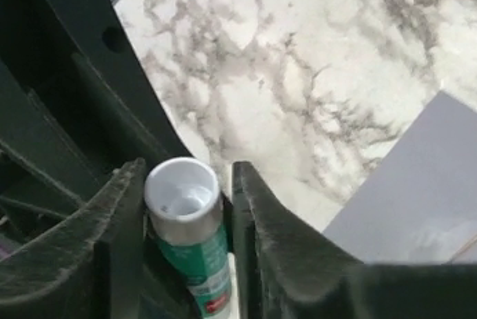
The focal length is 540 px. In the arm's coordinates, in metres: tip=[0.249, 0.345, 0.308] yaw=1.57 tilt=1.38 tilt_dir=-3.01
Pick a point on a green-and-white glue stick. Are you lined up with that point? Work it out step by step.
Green-and-white glue stick: pixel (184, 194)
Spot straight below the gripper: (456, 287)
Offset right in the image ~ 0.006 m (measured in the arm's xy plane; from this camera angle, the point appears left of the landing spot)
Offset up in the image ~ -0.010 m (measured in the arm's xy plane; from this camera angle, the point appears above the landing spot)
Image right, in the arm's axes = (cos(yaw), sin(yaw)) = (cos(1.57), sin(1.57)) = (0.001, 1.000)
Image up, in the arm's axes = (-sin(yaw), cos(yaw)) = (-1.000, 0.001)
Move = offset right * image right + offset up * image up = 0.006 * (0.001, 1.000) + (-0.010) * (-1.000, 0.001) = (0.010, 0.006) m
New position = tip + move = (0.249, 0.345) + (0.010, 0.006) = (0.259, 0.351) m
Distance to move = sqrt(0.010**2 + 0.006**2) = 0.012 m
Lined up (within 0.02 m)? 0.012 < 0.02, so yes
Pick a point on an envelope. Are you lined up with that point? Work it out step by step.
Envelope: pixel (462, 194)
Spot straight below the gripper: (456, 287)
Offset right in the image ~ 0.017 m
Offset up in the image ~ 0.061 m
Image right, in the arm's axes = (cos(yaw), sin(yaw)) = (cos(1.57), sin(1.57)) = (0.001, 1.000)
Image up, in the arm's axes = (-sin(yaw), cos(yaw)) = (-1.000, 0.001)
Move = offset right * image right + offset up * image up = 0.017 * (0.001, 1.000) + 0.061 * (-1.000, 0.001) = (-0.061, 0.017) m
New position = tip + move = (0.249, 0.345) + (-0.061, 0.017) = (0.188, 0.362) m
Distance to move = sqrt((-0.061)**2 + 0.017**2) = 0.063 m
Lined up (within 0.02 m)? 0.063 >= 0.02, so no
